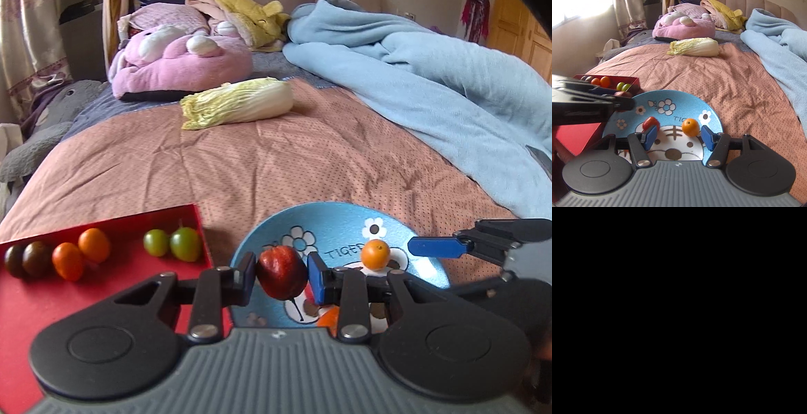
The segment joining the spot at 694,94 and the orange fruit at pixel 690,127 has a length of 4.3 in.
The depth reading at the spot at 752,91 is 10.8 in.
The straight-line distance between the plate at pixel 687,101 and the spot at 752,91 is 7.2 in.
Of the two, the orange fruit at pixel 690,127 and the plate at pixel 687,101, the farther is the plate.
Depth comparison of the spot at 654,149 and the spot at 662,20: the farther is the spot at 662,20.
